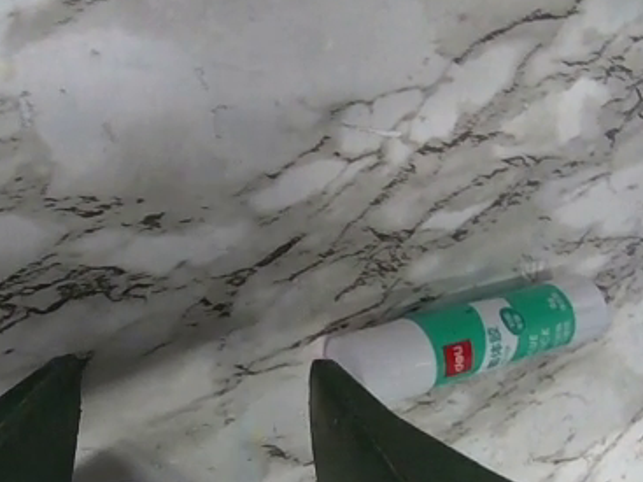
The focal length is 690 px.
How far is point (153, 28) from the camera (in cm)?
13.1
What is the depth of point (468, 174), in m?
0.176
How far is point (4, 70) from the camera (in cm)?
12.4
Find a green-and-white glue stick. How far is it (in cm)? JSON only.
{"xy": [426, 349], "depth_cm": 17.1}
